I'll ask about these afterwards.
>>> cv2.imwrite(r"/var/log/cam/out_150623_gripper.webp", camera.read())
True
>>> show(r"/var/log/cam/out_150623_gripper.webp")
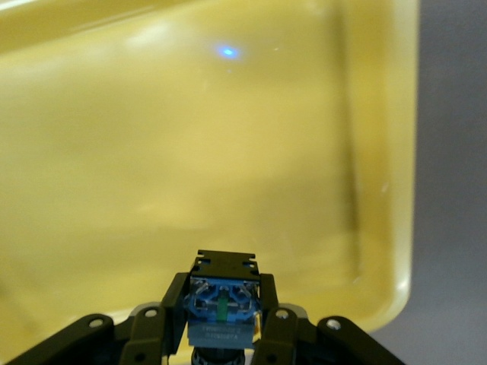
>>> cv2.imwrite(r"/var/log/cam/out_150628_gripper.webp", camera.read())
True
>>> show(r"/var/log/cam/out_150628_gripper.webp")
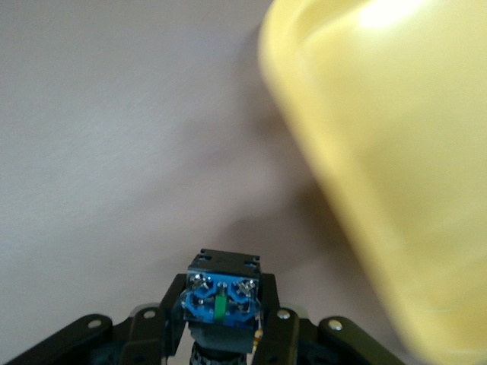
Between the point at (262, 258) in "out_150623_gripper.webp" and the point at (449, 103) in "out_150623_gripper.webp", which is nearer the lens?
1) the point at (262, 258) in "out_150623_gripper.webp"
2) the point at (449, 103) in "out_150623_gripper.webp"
2

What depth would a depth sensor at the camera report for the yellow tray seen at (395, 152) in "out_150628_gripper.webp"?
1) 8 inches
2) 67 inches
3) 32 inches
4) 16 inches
1

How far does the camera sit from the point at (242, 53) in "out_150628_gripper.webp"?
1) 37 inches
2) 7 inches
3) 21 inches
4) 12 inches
2

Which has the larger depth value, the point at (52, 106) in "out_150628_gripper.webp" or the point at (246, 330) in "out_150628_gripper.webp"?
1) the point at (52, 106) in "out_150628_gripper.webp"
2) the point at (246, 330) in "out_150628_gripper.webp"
1

